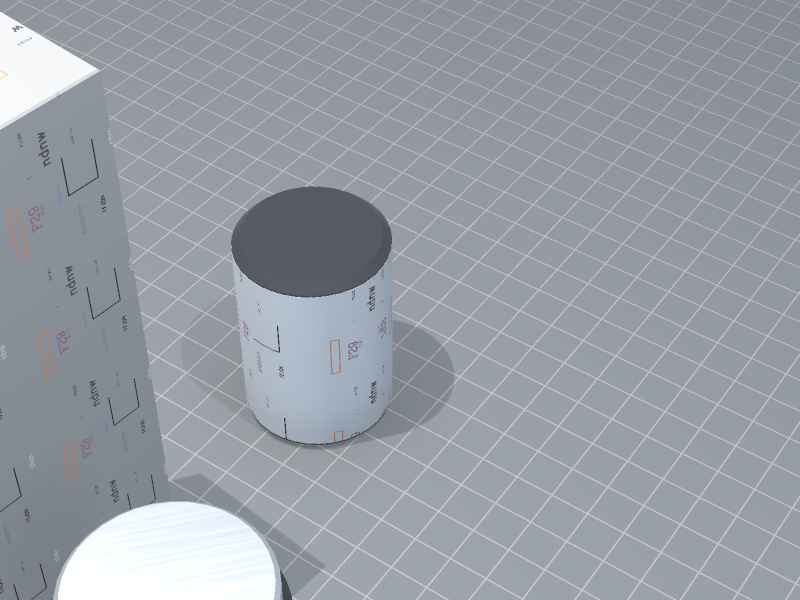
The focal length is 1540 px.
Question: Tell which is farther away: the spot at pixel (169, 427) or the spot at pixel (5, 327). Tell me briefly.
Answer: The spot at pixel (169, 427) lies farther out.

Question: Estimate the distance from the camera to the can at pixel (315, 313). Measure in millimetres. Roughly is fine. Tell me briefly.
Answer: 688 mm from the camera.

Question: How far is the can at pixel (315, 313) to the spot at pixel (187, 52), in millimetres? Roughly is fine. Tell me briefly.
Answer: About 359 mm, straight-line.

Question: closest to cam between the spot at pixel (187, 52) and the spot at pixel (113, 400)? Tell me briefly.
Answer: The spot at pixel (113, 400) is in front.

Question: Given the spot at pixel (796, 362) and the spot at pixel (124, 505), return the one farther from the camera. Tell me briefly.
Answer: Probably the spot at pixel (796, 362).

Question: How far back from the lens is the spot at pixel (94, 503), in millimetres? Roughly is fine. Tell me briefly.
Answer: Depth: 627 mm.

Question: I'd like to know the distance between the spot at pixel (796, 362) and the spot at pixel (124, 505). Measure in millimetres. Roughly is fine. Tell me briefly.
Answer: ~359 mm

